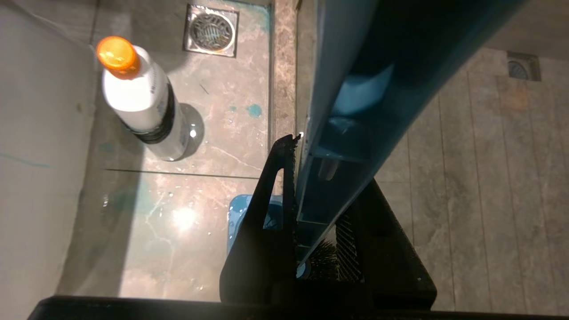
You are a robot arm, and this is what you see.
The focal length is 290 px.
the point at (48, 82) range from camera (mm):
385
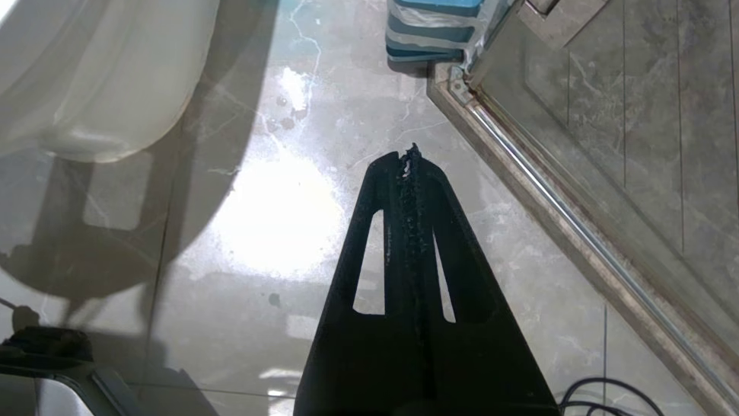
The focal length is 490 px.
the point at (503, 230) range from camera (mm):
650
